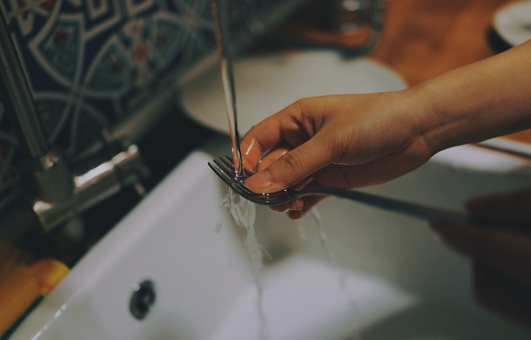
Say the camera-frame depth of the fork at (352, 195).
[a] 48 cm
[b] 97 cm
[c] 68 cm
a
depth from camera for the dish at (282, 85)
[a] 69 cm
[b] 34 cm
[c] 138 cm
a
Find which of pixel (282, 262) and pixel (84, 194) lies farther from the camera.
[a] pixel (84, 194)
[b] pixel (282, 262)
b
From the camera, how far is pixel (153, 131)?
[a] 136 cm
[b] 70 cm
b
